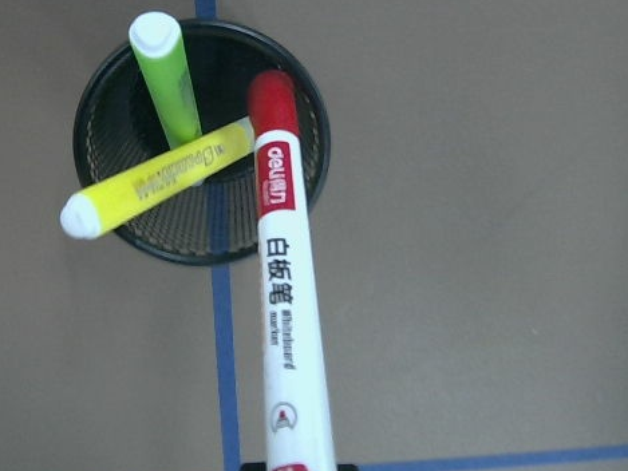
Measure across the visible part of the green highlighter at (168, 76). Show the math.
Physical size ≈ 1.4 cm
Endpoints: (147, 85), (187, 70)
Apparent size = √((187 - 147)² + (85 - 70)²) = 43 px
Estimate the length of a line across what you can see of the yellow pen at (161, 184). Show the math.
Physical size ≈ 1.6 cm
Endpoints: (149, 160), (168, 198)
Apparent size = √((168 - 149)² + (198 - 160)²) = 42 px
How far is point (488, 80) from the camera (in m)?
0.313
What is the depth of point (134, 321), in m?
0.343
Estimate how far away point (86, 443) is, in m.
0.363
